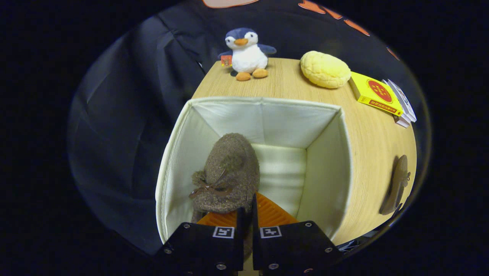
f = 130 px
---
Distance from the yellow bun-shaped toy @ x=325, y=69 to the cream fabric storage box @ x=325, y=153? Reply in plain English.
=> Measured in 3D, the distance from the cream fabric storage box @ x=325, y=153 to the yellow bun-shaped toy @ x=325, y=69 is 11.6 in.
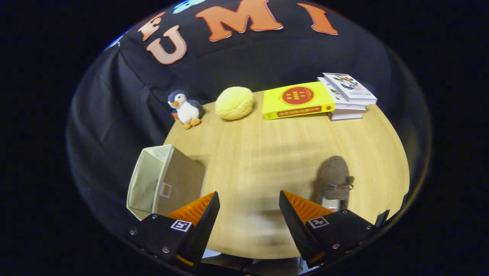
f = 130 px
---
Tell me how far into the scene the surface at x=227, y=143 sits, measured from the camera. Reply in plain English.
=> The camera depth at the surface at x=227, y=143 is 18.5 in.
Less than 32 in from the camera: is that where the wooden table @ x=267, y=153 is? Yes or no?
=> Yes.
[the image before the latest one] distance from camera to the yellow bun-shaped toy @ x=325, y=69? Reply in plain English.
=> Along the camera's viewing axis, the yellow bun-shaped toy @ x=325, y=69 is 9.8 in out.
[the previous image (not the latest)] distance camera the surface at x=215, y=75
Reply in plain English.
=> From the lens, the surface at x=215, y=75 is about 17.1 in away.
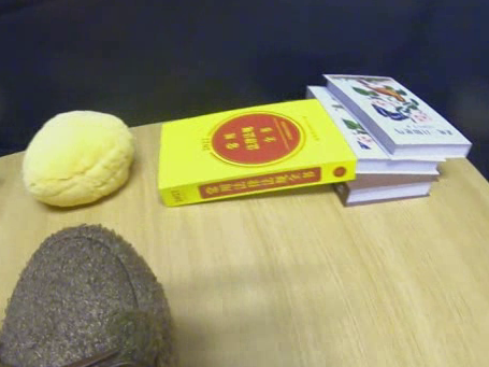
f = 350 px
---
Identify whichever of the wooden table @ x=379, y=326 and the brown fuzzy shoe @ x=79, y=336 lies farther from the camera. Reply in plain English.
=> Of the pair the wooden table @ x=379, y=326 and the brown fuzzy shoe @ x=79, y=336, the one farther out is the wooden table.
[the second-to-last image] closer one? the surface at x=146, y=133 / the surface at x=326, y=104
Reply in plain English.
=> When the surface at x=146, y=133 and the surface at x=326, y=104 are compared by distance to the camera, the closer is the surface at x=326, y=104.
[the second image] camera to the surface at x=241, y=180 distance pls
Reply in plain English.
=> The surface at x=241, y=180 sits 14.1 in from the camera.
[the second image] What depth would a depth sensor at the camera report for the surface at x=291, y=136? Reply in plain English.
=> From the lens, the surface at x=291, y=136 is about 15.6 in away.
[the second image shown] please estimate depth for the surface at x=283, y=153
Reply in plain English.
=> The distance between the lens and the surface at x=283, y=153 is 14.7 in.
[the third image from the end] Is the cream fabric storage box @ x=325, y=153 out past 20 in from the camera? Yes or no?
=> No.
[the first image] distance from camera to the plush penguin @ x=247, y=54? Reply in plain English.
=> In camera coordinates, the plush penguin @ x=247, y=54 has a depth of 11.9 in.
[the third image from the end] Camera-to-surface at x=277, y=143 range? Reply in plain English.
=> The image puts the surface at x=277, y=143 at a depth of 9.7 in.
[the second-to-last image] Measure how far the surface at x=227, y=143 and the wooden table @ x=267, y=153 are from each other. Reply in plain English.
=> In the real scene, the surface at x=227, y=143 and the wooden table @ x=267, y=153 are separated by 6.5 in, point to point.
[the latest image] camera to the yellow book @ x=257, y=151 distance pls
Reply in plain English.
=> Along the camera's viewing axis, the yellow book @ x=257, y=151 is 19.5 in out.
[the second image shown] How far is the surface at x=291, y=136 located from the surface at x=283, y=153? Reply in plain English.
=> distance from the surface at x=291, y=136 to the surface at x=283, y=153 is roughly 2.9 in
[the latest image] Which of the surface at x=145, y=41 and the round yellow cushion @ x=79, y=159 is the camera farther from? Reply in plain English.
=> As for the surface at x=145, y=41 and the round yellow cushion @ x=79, y=159, the farther away is the surface at x=145, y=41.
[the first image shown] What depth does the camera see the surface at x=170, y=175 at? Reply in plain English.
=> The estimated depth of the surface at x=170, y=175 from the camera is 4.9 in.
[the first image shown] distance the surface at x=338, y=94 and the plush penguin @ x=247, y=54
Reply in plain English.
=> The actual distance between the surface at x=338, y=94 and the plush penguin @ x=247, y=54 is close to 13.2 in.
